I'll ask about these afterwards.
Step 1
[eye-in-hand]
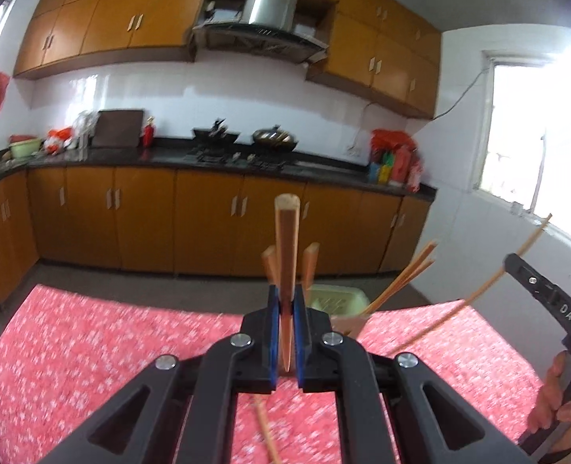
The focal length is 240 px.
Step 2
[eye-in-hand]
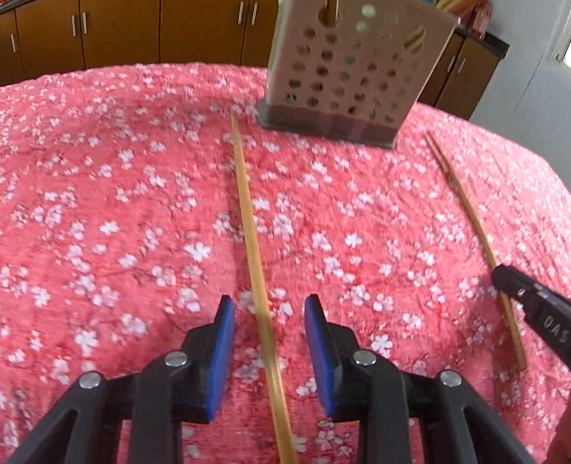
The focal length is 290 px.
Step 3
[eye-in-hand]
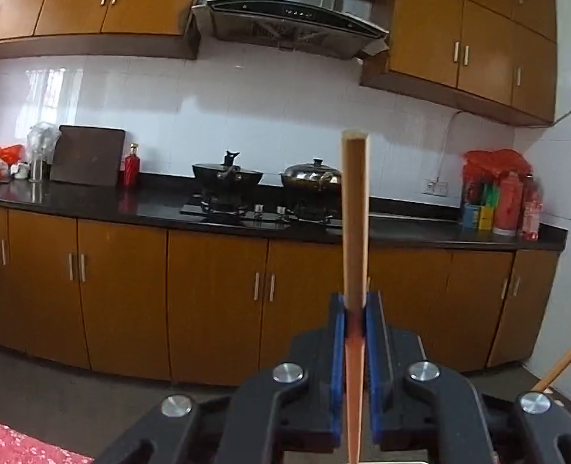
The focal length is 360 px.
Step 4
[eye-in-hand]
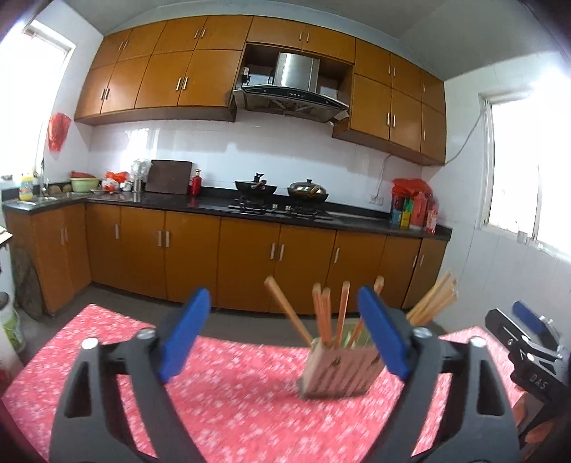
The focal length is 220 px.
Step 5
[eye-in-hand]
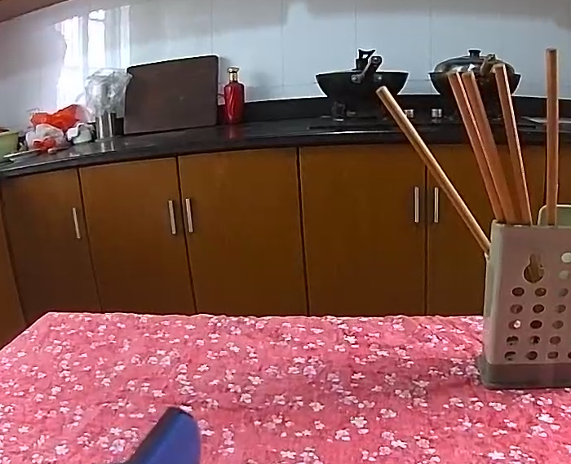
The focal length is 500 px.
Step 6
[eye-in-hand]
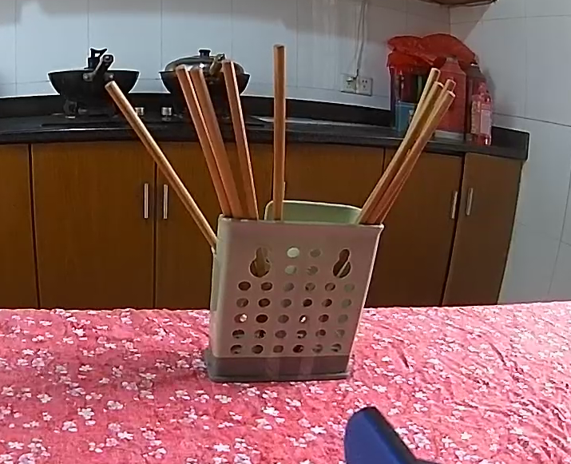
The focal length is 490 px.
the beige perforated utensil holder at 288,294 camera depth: 379 mm
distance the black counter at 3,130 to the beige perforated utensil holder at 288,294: 1233 mm
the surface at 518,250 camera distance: 1955 mm
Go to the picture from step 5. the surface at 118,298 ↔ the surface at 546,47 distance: 1856 mm
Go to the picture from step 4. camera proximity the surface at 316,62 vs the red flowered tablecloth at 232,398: The red flowered tablecloth at 232,398
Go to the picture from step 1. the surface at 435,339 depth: 448 mm
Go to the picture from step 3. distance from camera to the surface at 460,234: 1551 mm
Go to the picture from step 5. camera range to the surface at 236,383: 408 mm
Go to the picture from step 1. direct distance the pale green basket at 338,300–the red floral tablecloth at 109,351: 372 mm
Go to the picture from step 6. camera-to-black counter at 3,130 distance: 1241 mm
